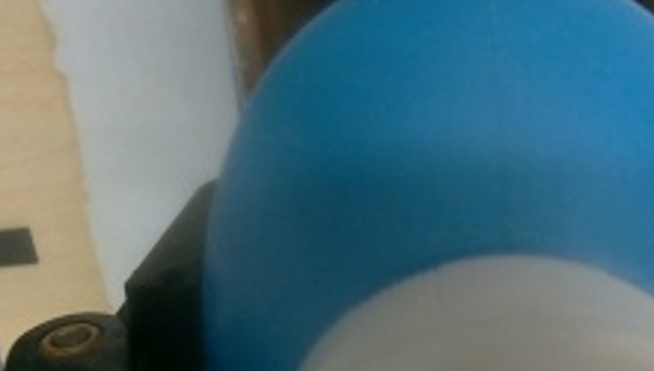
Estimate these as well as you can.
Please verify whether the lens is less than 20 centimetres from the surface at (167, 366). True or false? true
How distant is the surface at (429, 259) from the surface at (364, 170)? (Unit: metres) 0.013 metres
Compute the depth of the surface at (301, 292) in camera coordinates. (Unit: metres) 0.077 metres
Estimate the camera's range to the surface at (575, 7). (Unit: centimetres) 8.4 centimetres
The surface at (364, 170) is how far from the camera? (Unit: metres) 0.076 metres
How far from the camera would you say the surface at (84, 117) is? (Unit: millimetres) 330 millimetres
